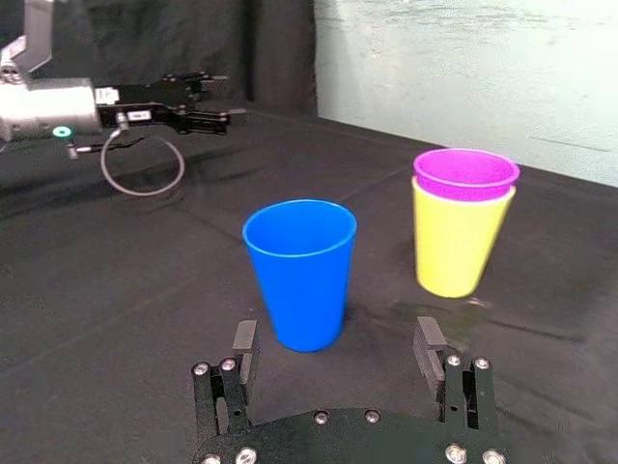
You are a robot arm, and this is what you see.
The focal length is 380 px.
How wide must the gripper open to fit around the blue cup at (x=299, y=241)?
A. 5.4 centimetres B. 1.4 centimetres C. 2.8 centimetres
A. 5.4 centimetres
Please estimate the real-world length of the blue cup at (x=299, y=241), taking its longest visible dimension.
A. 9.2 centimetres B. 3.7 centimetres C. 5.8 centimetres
A. 9.2 centimetres
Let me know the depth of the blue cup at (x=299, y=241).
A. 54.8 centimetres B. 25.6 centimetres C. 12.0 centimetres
B. 25.6 centimetres
